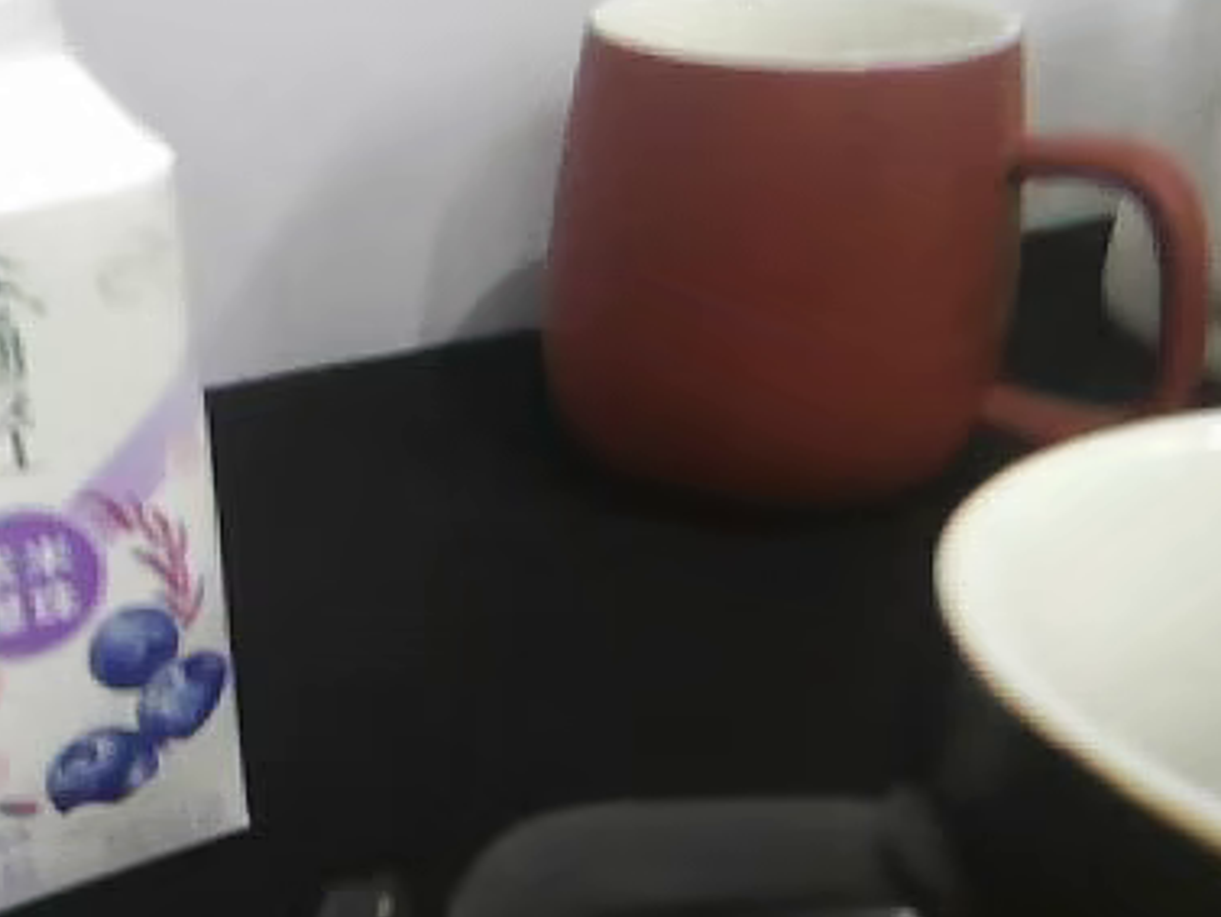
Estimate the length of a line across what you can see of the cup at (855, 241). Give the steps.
True span ≈ 11.3 cm
Opposite edges: (555, 228), (1206, 257)
Span in pixels = √((1206 − 555)² + (257 − 228)²) = 652 px
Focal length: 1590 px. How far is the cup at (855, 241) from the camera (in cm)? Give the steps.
Depth = focal length × true span ÷ span in pixels = 1590 × 11.3 ÷ 652 = 27.6 cm
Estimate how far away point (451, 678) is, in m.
0.25
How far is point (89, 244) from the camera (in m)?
0.18
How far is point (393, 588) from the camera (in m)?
0.28
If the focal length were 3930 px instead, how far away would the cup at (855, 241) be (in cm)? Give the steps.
Depth = focal length × true span ÷ span in pixels = 3930 × 11.3 ÷ 652 = 68.1 cm
